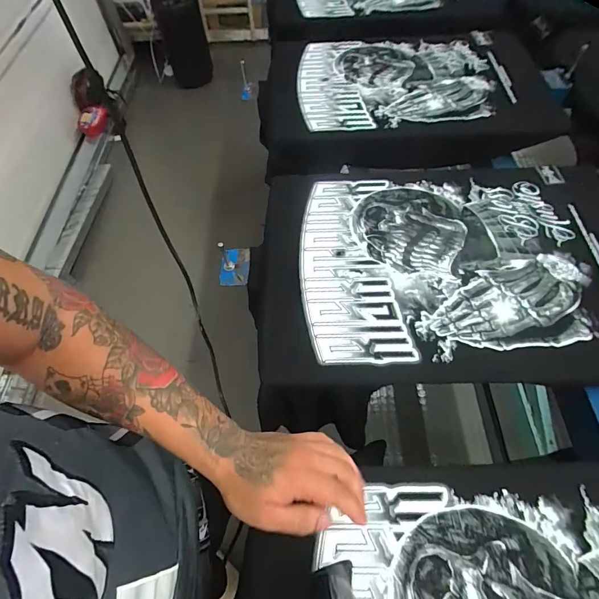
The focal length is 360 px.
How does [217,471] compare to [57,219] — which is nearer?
[217,471]

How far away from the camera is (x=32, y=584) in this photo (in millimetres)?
177

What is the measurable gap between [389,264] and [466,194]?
219mm

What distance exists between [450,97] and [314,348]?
0.670 metres

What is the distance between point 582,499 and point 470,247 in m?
0.359

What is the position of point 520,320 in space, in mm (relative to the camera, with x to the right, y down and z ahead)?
(315, 30, 517)

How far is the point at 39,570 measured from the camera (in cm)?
18.0

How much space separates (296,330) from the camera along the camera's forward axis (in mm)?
519

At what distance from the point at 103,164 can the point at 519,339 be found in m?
1.836

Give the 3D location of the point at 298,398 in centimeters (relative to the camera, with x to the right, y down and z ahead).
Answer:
(-0.2, 13.5, 49.5)

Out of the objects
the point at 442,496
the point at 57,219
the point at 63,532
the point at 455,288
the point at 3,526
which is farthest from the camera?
the point at 57,219

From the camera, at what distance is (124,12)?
182.4cm

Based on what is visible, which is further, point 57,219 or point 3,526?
point 57,219

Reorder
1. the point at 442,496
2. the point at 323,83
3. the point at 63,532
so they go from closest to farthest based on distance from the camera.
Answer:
the point at 63,532, the point at 442,496, the point at 323,83

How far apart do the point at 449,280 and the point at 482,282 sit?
0.048 m

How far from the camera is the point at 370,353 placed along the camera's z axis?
50.2 centimetres

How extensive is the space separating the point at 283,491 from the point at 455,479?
21.3 cm

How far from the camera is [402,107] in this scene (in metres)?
0.799

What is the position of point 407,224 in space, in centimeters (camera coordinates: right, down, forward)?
(18.5, -12.9, 62.2)

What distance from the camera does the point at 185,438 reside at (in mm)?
353

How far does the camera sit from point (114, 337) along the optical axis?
336 mm

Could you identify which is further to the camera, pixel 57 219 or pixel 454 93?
pixel 57 219

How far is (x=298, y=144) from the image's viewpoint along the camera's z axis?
799 mm
